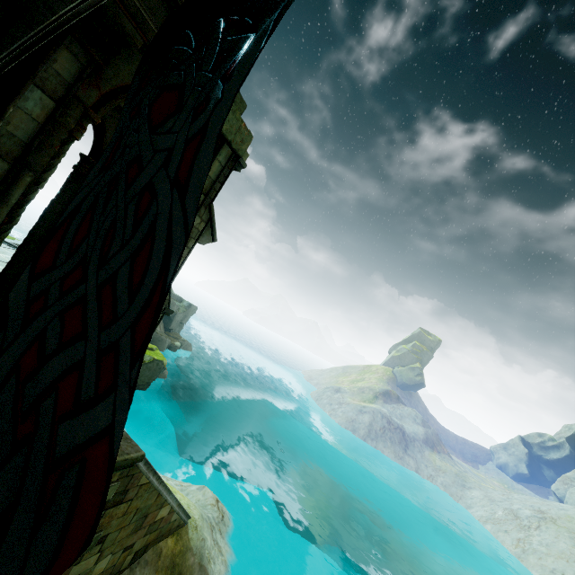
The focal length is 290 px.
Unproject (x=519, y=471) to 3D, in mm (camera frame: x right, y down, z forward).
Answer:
(42082, 33291, 52094)

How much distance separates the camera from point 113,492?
585 cm

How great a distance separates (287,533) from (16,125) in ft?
60.6

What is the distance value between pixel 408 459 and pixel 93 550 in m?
44.2

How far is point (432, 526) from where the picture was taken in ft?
101

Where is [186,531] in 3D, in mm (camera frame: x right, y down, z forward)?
(-3266, 7881, 9289)

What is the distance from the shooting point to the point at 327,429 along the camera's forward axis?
41.2 m

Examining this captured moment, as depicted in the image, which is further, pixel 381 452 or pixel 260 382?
pixel 260 382

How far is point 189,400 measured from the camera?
3906cm

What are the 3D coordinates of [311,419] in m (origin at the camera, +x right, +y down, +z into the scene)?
(3.64, 20.10, 43.91)

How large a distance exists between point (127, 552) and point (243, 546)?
22.0 feet

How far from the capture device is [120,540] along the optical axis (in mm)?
6836

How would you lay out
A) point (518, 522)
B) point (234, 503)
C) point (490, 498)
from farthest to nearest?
point (490, 498) > point (518, 522) > point (234, 503)

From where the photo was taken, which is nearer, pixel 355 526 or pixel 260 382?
pixel 355 526

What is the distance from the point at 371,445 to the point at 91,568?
4105 cm

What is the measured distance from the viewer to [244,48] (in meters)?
1.68

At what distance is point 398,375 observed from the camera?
222 feet

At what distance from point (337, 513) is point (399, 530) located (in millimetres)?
6587

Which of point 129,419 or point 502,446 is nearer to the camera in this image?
point 129,419

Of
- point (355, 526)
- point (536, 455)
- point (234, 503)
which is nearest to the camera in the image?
point (234, 503)

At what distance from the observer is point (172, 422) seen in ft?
86.8

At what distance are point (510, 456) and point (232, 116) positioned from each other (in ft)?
244

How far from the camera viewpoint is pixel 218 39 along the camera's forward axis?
190 cm
